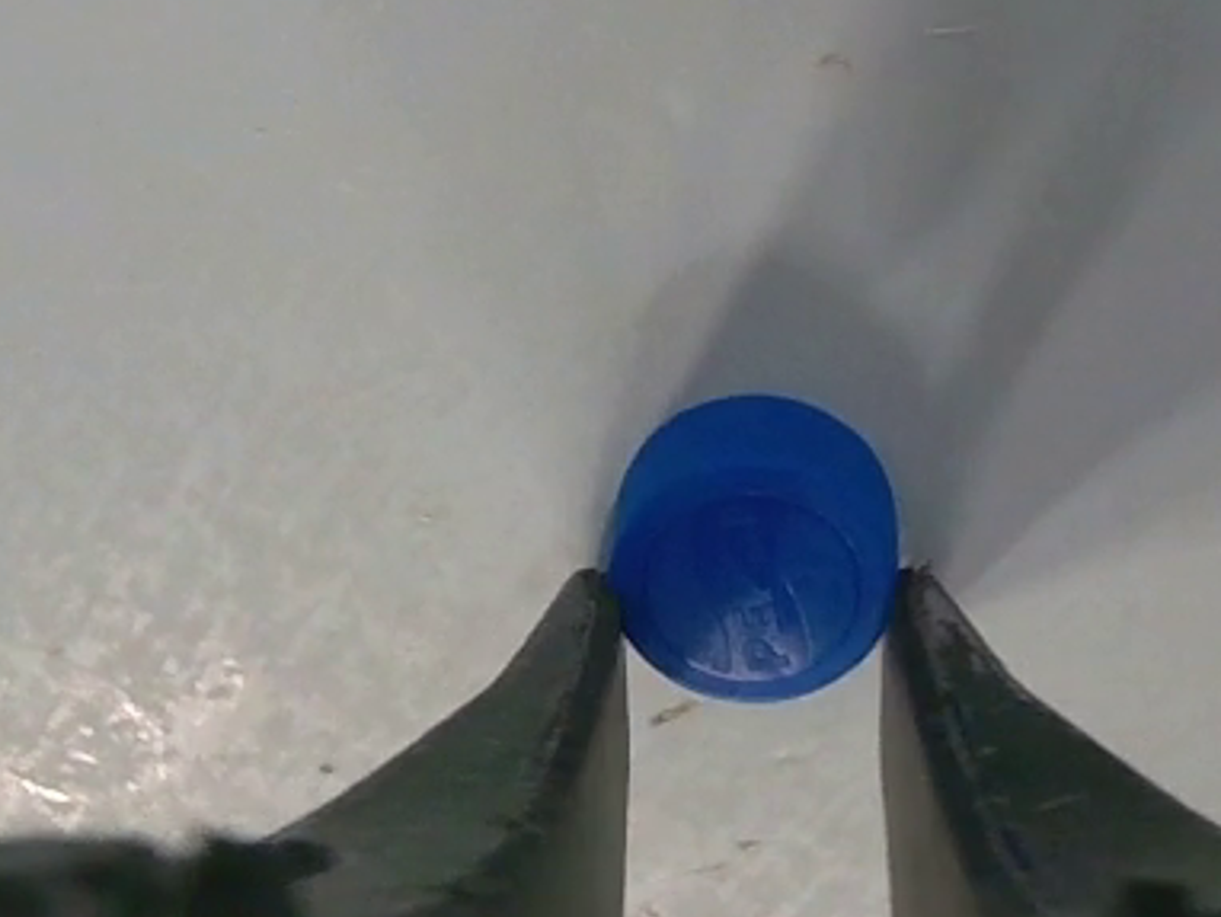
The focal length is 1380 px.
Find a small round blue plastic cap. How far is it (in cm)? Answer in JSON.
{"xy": [749, 547], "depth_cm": 13.4}
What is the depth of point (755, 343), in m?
0.14
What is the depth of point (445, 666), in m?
0.16
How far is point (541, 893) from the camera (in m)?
0.08
